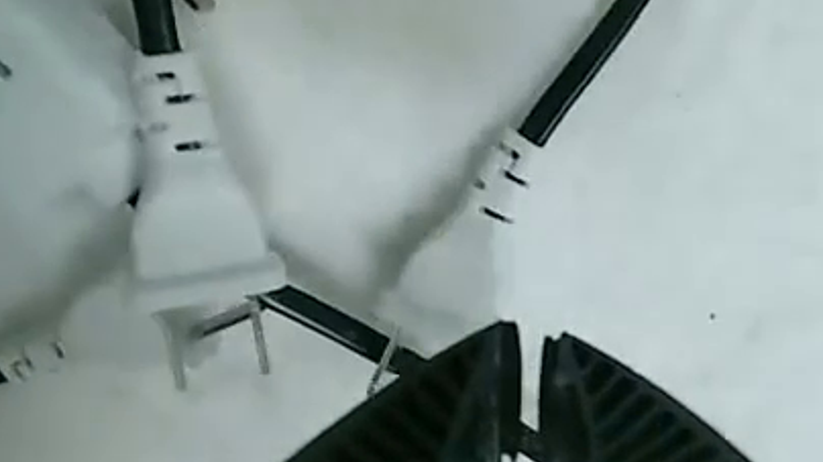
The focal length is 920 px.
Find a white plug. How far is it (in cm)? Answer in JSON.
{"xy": [202, 253], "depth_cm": 14.5}
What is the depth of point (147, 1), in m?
0.14
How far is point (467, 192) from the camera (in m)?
0.17
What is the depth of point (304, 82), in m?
0.16
